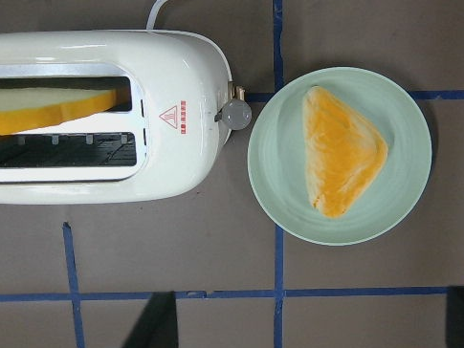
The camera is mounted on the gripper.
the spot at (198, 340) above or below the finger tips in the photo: Below
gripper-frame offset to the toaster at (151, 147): Left: 10.6 cm, then up: 3.5 cm, then forward: 17.7 cm
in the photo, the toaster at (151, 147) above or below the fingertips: Above
